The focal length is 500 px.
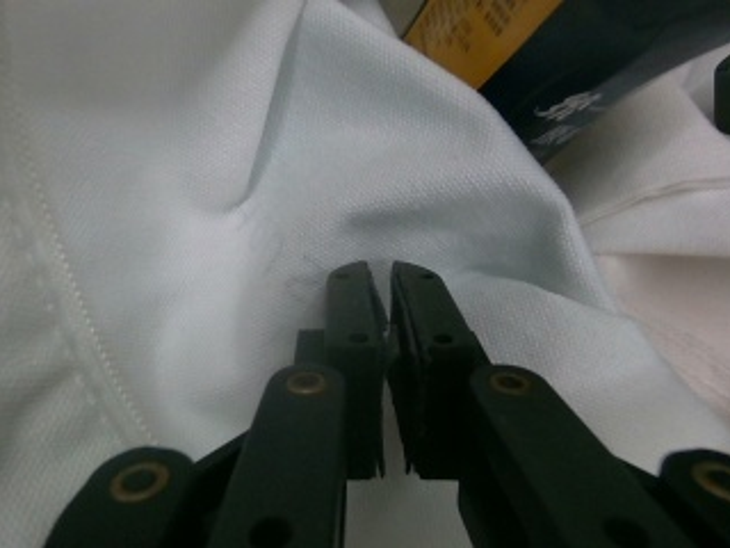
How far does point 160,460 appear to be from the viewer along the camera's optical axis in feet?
0.194

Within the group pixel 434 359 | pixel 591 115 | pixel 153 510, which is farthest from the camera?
pixel 591 115

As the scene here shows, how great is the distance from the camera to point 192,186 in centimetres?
9.1

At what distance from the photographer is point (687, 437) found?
0.084 meters

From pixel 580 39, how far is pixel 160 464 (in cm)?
9.3

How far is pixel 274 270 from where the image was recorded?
0.091 m

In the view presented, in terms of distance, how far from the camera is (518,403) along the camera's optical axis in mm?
68

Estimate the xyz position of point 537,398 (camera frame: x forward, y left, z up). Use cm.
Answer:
(6.9, -2.3, -1.7)

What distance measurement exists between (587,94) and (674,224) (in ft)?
0.120

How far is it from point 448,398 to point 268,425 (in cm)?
2.9

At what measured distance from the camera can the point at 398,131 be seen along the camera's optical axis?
8.6 cm

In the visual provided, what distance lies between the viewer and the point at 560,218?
0.290ft

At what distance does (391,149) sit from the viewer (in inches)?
3.41

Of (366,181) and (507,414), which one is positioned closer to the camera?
(507,414)

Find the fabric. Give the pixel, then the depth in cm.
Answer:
(192,195), 9.1 cm

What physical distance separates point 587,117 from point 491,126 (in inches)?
0.80

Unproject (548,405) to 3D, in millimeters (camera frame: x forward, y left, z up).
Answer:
(68, -25, -18)
